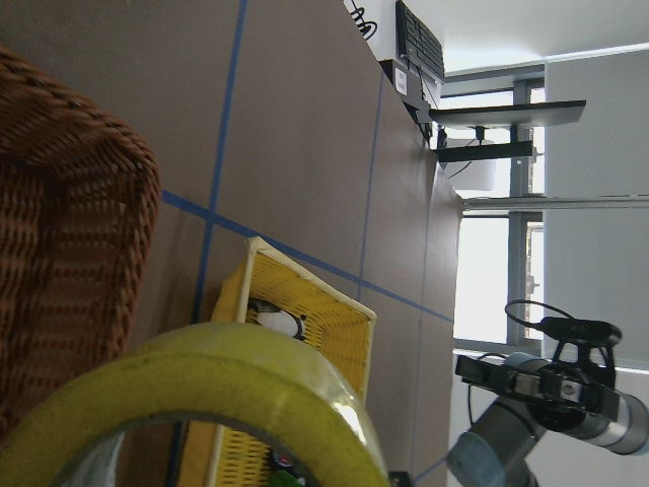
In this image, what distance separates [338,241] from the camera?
28.53 inches

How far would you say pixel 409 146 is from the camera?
3.361ft

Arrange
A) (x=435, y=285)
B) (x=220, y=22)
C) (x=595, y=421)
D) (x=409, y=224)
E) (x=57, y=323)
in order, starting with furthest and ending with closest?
(x=435, y=285) > (x=409, y=224) > (x=595, y=421) > (x=220, y=22) > (x=57, y=323)

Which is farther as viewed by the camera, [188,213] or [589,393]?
[589,393]

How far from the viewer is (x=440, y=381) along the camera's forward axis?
1343mm

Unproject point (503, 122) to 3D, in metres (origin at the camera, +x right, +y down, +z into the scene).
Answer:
(0.436, -0.301, 1.148)

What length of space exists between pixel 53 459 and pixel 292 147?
512 millimetres

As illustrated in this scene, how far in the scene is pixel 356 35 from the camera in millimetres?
762

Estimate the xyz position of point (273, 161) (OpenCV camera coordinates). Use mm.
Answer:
(-61, -100, 560)

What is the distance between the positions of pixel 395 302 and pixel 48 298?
2.491ft

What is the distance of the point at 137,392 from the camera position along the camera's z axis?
0.417 feet

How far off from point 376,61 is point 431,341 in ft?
2.425

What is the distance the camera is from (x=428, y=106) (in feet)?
3.992

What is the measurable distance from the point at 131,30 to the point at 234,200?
7.26 inches

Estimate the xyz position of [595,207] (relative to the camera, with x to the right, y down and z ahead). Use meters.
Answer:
(0.793, -0.111, 1.374)

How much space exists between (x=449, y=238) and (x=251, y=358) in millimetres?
1322

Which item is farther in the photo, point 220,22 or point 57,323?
point 220,22

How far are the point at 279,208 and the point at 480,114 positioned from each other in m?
0.743

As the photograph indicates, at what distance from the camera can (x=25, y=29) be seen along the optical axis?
301 mm

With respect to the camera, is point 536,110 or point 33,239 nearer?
point 33,239

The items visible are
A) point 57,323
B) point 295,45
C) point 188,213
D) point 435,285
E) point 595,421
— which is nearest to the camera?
point 57,323

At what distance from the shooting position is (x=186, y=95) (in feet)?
1.411

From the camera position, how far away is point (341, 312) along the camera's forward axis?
0.620 meters
